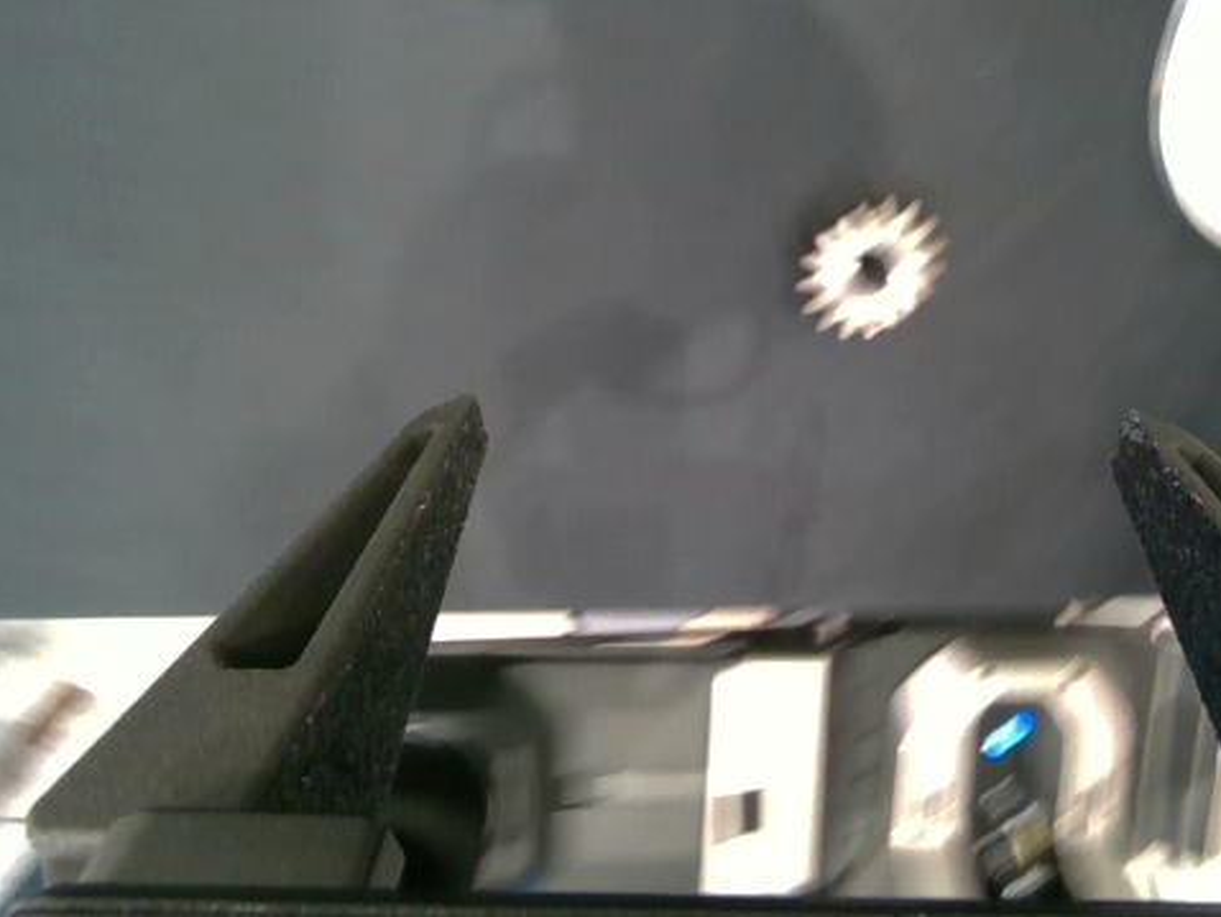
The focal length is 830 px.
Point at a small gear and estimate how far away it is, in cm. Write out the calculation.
Location: (874, 266)
Edges: (820, 318), (917, 221)
Apparent size = √((917 - 820)² + (318 - 221)²) = 137 px
Physical size ≈ 4.2 cm
Depth = focal length × physical size / apparent size = 830 × 4.2 / 137 = 25.4 cm
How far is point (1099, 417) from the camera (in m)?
0.327
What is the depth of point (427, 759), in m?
0.403
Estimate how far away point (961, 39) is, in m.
0.244
